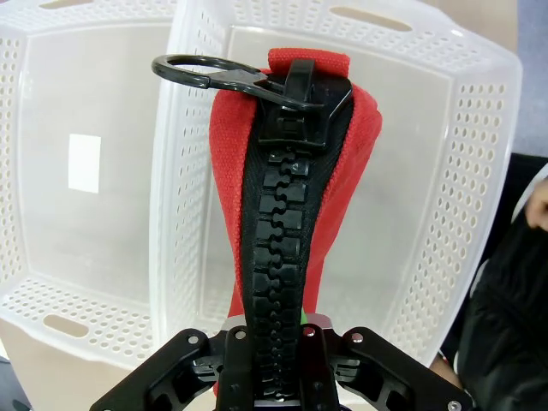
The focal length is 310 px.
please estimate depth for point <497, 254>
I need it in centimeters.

Looks like 29.9 cm.

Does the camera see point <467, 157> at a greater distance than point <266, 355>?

Yes

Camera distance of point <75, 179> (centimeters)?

Close to 24.4 cm.

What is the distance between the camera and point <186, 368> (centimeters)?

Its depth is about 10.2 cm.

